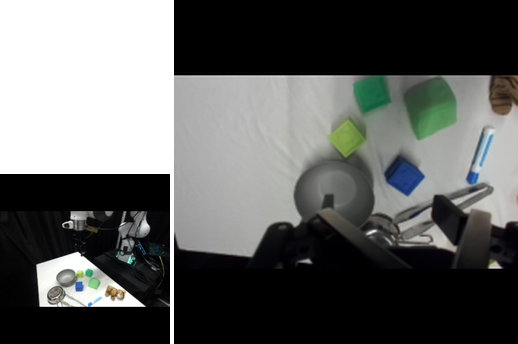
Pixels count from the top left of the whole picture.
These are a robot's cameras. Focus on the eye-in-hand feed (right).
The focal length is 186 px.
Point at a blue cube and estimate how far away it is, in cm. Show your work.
Location: (405, 174)
Edges: (394, 186), (412, 164)
Size in the image = sqrt((412 - 394)^2 + (186 - 164)^2) = 28 px
Physical size ≈ 5.9 cm
Distance from the camera = focal length * physical size / size in the image = 186 * 5.9 / 28 = 39.2 cm
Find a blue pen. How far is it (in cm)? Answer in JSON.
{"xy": [481, 155], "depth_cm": 38.4}
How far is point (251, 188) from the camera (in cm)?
46.9
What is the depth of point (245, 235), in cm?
51.9
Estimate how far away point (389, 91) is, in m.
0.37
